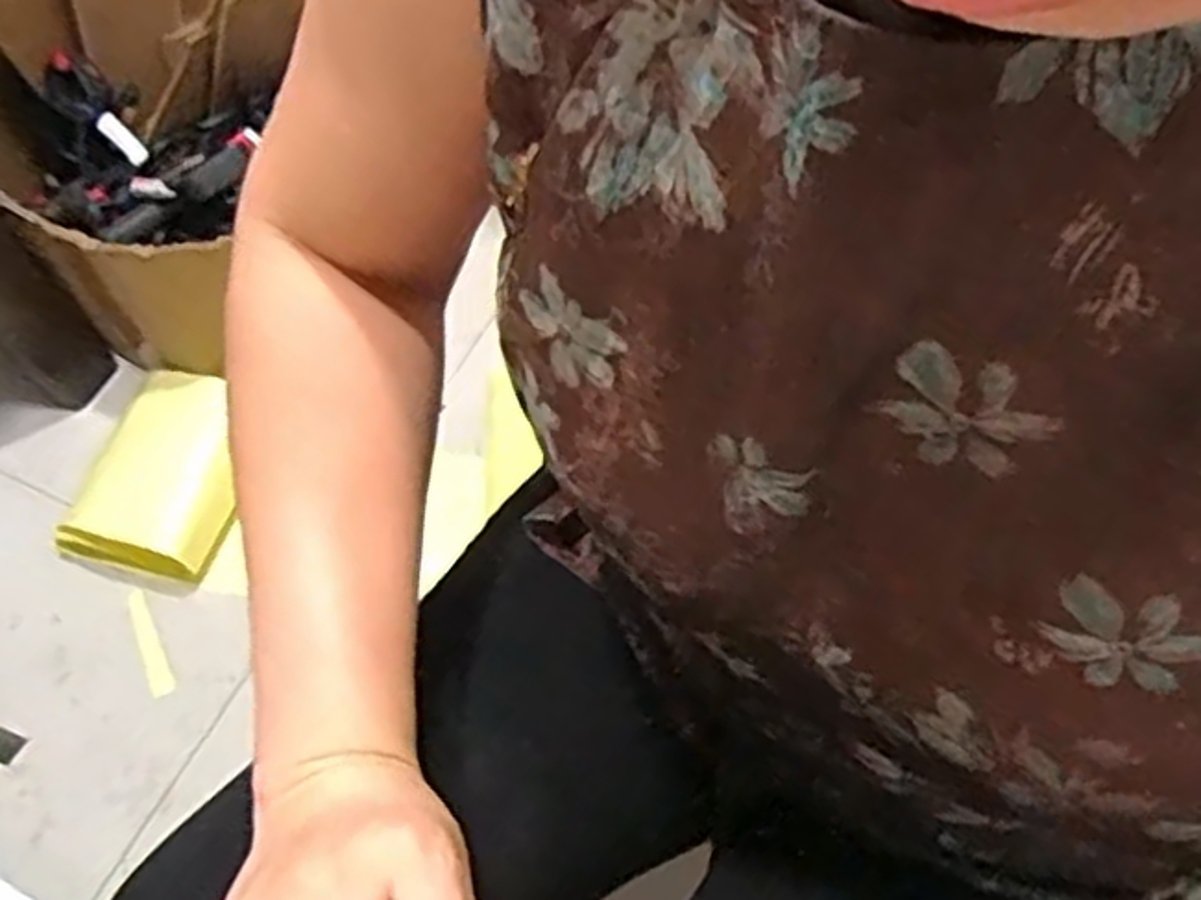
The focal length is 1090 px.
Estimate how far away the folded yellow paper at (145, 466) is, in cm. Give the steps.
Edge pixels: (167, 371), (167, 583)
True span ≈ 22.9 cm
Apparent span = 583 - 371 = 212 px
Depth = focal length · true span / apparent span = 1090 · 22.9 / 212 = 117.7 cm
